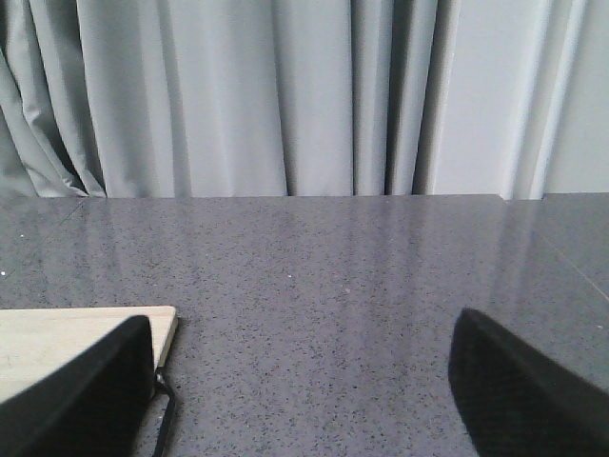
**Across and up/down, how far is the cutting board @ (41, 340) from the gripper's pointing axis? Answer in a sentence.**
Go 0.236 metres left and 0.180 metres down.

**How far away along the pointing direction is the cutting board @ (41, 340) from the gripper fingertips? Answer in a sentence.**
That'd be 0.262 metres.

